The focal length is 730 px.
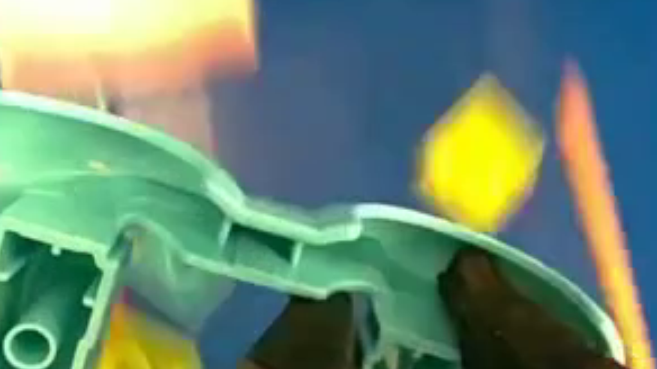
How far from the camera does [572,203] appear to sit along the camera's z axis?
274mm

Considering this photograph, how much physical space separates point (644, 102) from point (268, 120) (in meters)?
0.149

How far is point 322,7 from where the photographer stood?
0.266m

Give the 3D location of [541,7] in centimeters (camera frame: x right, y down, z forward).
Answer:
(8.3, -6.9, 28.1)

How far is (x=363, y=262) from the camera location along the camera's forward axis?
0.101 meters

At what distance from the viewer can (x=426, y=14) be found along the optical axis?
0.894 feet

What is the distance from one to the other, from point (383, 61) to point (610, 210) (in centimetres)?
10.4

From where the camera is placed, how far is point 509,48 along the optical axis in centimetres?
27.7

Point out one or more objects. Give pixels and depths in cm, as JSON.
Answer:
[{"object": "curved teal block", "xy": [59, 282], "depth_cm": 10.5}]

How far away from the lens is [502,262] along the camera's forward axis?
104 mm

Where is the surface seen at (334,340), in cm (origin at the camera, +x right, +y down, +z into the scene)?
(0.1, 1.7, 7.9)

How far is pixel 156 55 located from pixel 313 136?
6.2cm

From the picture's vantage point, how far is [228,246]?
0.328ft

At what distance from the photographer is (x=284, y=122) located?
0.848 feet

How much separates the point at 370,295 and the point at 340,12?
188mm
